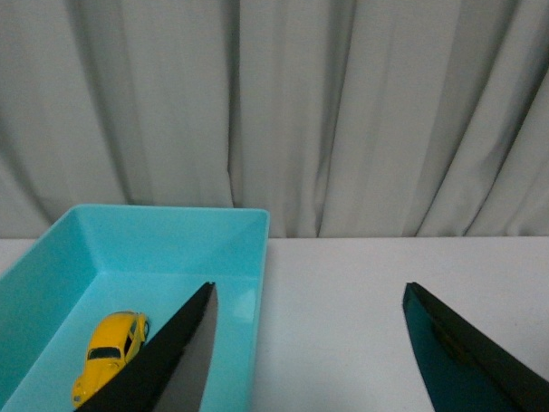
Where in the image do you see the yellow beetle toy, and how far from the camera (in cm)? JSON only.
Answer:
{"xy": [110, 351], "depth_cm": 32.5}

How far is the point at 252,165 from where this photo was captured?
452mm

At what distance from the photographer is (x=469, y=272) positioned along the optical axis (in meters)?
0.494

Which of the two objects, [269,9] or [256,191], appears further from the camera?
[256,191]

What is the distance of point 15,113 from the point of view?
427 millimetres

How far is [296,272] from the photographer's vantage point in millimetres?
487

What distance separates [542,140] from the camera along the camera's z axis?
448 millimetres

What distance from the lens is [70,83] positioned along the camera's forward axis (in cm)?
38.5

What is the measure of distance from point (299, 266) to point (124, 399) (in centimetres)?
44.3

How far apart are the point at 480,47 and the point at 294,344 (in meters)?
0.387

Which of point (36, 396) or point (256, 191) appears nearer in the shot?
point (36, 396)

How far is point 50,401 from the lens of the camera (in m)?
0.325

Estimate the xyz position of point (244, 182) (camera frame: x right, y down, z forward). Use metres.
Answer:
(-0.039, -0.030, 0.469)

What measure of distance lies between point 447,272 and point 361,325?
0.543ft

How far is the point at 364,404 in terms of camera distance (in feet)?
1.093

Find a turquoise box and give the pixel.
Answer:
(173, 235)

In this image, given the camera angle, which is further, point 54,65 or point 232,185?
point 232,185

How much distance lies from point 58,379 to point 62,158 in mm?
251

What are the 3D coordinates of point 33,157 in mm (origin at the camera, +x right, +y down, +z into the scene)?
(-313, -63, 462)
